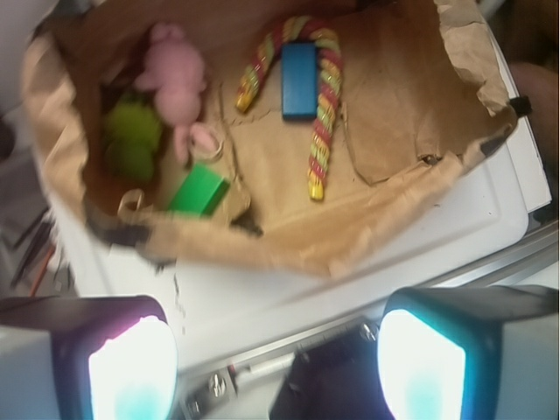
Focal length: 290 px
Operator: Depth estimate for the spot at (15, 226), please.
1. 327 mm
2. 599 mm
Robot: 1
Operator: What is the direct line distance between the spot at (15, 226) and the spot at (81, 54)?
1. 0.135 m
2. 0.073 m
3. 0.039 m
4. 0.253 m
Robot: 4
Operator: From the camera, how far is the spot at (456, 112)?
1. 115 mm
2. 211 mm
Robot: 2
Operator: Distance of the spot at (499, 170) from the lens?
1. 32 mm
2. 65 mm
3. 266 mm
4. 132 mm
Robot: 3
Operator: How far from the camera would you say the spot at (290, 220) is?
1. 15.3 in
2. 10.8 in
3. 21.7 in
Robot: 2
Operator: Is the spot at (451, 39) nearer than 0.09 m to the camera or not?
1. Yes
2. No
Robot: 2
